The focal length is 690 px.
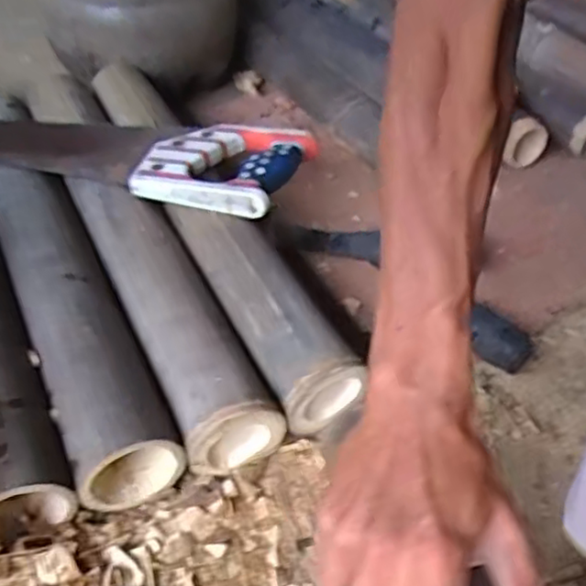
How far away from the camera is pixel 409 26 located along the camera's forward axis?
1.121 ft

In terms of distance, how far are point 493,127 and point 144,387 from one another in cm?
28.5

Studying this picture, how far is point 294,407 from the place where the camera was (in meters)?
0.490

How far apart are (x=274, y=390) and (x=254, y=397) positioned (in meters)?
0.024

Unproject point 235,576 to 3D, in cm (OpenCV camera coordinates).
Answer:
(-3.8, 18.6, 45.3)

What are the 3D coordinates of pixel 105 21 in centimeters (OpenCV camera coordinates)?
(-22.0, -31.7, 79.9)

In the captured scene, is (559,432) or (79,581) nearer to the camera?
(79,581)

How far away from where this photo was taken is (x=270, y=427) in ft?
1.586

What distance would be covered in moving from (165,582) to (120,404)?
11.8 cm

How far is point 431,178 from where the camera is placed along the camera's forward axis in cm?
33.6

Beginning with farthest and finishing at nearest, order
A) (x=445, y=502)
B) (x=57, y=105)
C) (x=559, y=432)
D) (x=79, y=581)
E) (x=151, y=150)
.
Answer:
(x=57, y=105) > (x=151, y=150) > (x=559, y=432) > (x=79, y=581) > (x=445, y=502)

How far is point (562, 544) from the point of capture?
48.4 centimetres

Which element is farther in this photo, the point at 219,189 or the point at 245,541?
the point at 219,189

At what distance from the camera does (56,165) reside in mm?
641

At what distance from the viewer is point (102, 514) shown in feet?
1.550

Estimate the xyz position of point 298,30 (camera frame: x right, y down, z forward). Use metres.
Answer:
(0.007, -0.326, 0.854)

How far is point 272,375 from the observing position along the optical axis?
0.499m

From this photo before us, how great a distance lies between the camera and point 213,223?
601 mm

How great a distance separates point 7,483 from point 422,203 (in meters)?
0.290

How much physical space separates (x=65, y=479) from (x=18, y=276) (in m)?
0.206

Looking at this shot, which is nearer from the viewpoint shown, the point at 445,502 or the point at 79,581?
the point at 445,502

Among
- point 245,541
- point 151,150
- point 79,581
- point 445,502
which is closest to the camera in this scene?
point 445,502

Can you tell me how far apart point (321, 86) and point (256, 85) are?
15.9cm
